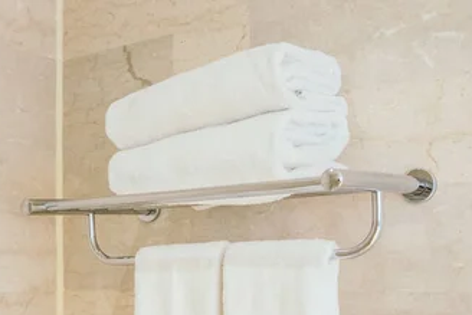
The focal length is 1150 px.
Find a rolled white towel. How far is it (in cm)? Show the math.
Pixel: (235, 156)
Endpoints: (108, 173), (347, 135)
Apparent span = √((347 − 108)² + (173 − 135)²) = 242 px
Real span ≈ 33.5 cm
Depth = focal length × real span ÷ apparent span = 1150 × 33.5 ÷ 242 = 159.2 cm
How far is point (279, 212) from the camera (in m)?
1.770
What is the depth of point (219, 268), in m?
1.646
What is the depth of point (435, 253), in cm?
161.8
